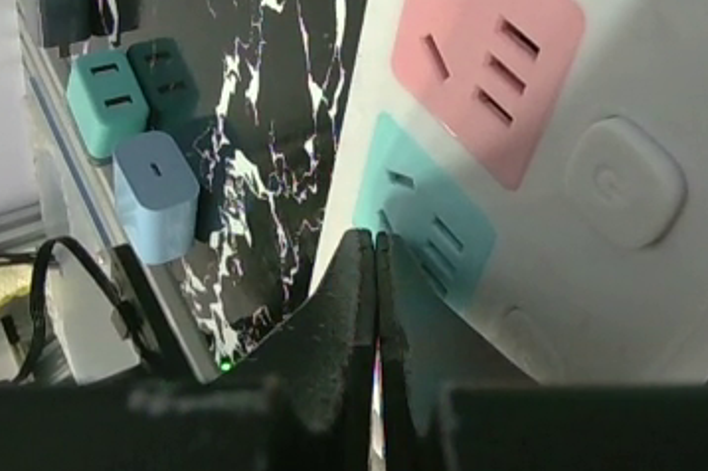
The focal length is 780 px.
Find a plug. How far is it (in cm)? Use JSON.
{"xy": [157, 190], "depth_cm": 32.6}
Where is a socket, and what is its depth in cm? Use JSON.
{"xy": [487, 28], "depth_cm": 11.1}
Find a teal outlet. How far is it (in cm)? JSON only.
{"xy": [412, 200], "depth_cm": 14.0}
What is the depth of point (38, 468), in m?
0.032
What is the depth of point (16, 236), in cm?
74.6
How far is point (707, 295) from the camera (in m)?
0.093
